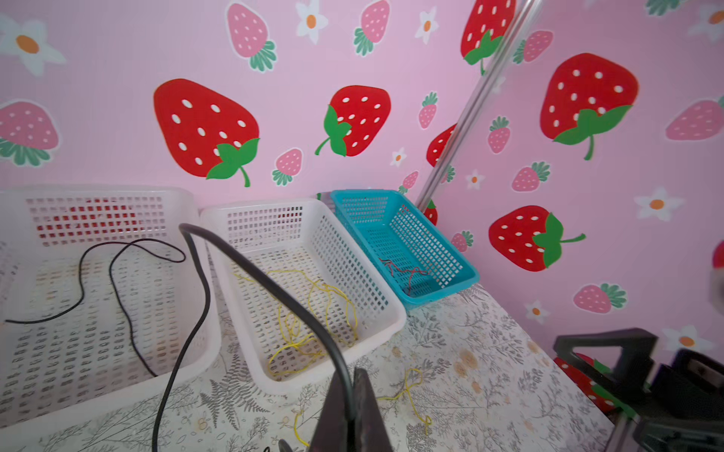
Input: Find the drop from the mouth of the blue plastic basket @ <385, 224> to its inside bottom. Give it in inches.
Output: 4.1 in
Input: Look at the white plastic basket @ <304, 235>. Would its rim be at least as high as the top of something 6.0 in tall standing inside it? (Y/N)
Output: N
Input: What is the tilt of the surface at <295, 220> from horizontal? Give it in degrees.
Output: 75 deg
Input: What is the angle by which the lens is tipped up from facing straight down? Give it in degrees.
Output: 57 deg
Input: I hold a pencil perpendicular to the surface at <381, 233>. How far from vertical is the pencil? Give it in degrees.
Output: 3 deg
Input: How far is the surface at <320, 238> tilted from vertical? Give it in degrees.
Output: 14 deg
